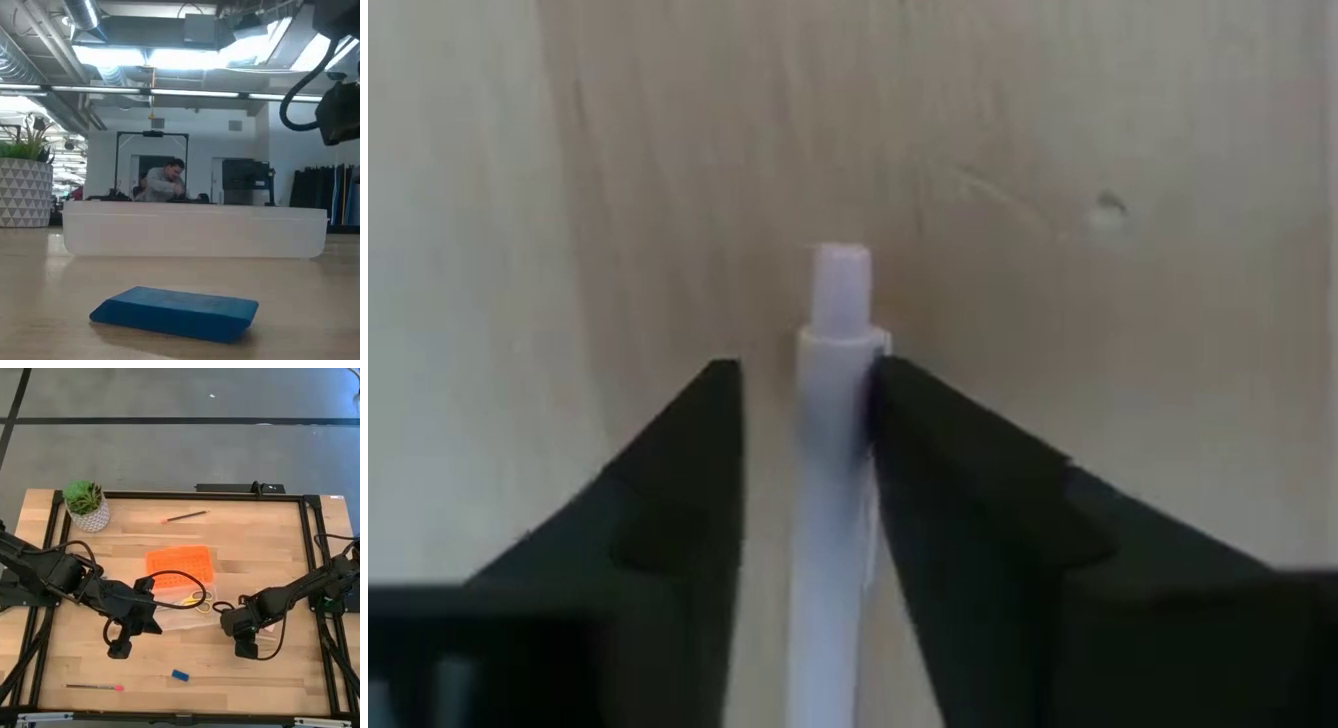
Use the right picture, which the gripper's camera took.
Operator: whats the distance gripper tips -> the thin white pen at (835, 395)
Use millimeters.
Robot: 3
